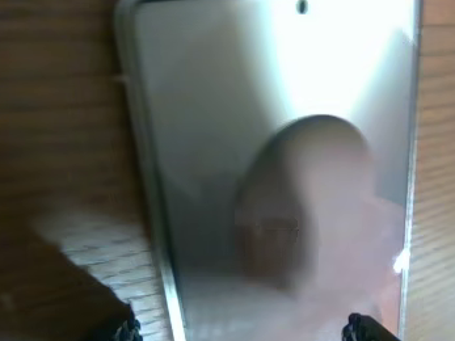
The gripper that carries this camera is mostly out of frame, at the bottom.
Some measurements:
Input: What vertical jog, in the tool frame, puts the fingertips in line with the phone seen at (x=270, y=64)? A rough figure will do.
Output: 6cm up
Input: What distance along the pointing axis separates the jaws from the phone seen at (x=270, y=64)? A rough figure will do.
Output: 2cm
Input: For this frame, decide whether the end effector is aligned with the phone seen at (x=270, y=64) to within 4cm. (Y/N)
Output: N
